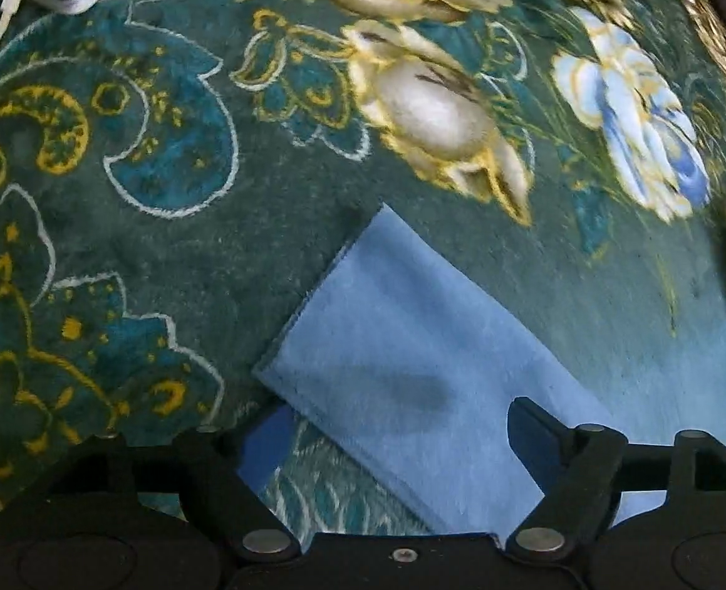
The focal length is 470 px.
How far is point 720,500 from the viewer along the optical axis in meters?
0.056

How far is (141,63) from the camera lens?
169 mm

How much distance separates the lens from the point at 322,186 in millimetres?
191

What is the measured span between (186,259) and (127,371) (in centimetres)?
4.5

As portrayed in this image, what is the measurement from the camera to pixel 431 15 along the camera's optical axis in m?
0.245

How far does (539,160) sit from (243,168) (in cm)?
16.6

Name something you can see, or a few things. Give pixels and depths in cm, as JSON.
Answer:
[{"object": "blanket", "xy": [117, 224], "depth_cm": 15.3}]

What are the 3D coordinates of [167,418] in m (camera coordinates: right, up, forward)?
(-0.066, -0.041, 0.144)

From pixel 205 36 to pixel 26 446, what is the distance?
0.183m

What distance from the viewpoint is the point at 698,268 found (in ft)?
0.951

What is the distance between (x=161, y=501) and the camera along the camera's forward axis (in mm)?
133

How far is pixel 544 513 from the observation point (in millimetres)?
65

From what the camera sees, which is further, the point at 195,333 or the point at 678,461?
the point at 195,333

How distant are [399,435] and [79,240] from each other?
0.141m

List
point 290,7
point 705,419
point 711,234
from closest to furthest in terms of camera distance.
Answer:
1. point 290,7
2. point 705,419
3. point 711,234

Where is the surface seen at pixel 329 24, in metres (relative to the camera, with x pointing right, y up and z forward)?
(-0.020, 0.139, 0.214)

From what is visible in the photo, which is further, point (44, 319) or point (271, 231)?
point (271, 231)

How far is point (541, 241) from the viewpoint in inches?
9.13
